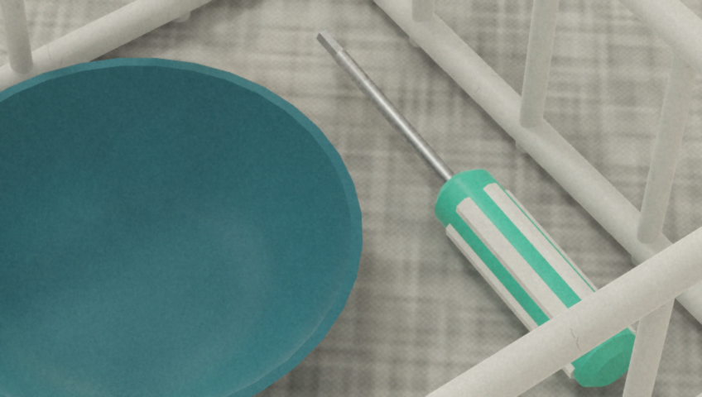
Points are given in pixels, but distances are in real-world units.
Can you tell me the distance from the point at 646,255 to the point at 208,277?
0.393 ft

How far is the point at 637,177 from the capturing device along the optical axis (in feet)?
1.955

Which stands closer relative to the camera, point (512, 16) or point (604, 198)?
point (604, 198)

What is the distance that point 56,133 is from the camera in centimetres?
58.0

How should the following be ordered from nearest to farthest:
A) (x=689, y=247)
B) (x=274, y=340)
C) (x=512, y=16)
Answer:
1. (x=689, y=247)
2. (x=274, y=340)
3. (x=512, y=16)

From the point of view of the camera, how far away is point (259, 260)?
56.8 centimetres

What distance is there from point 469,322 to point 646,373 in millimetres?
85

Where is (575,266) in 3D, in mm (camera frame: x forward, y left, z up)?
(558, -60, -18)

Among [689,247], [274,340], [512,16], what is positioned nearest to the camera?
[689,247]

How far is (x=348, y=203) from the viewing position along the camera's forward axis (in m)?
0.550

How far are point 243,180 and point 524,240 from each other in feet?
0.267

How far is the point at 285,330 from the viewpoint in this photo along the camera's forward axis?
1.789 feet

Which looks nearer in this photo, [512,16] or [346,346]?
[346,346]

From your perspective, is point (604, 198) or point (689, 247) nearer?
point (689, 247)

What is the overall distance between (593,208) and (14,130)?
162 mm

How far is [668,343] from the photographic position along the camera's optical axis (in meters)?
0.560

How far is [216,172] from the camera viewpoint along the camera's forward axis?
1.909 ft

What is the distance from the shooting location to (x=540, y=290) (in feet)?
1.791

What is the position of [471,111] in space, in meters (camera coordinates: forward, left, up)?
(0.610, -0.035, 0.026)

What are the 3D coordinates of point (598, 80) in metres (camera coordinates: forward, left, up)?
(0.619, -0.074, 0.035)

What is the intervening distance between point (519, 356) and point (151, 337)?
142 millimetres

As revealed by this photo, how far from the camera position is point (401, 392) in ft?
1.798
